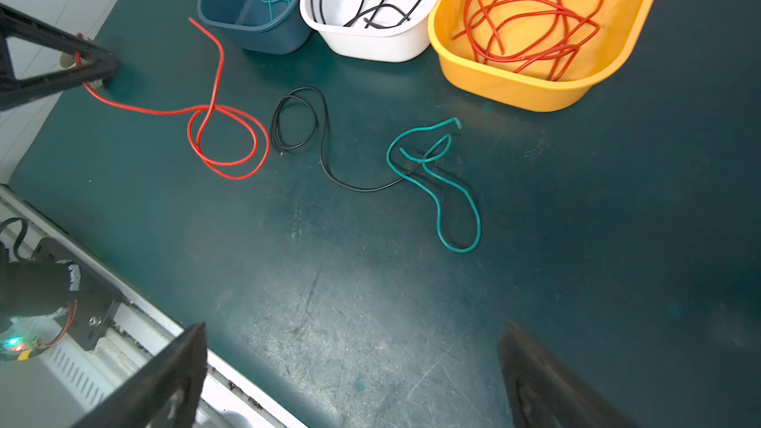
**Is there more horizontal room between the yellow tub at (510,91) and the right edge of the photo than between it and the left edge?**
no

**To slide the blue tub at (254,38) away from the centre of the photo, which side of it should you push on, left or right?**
right

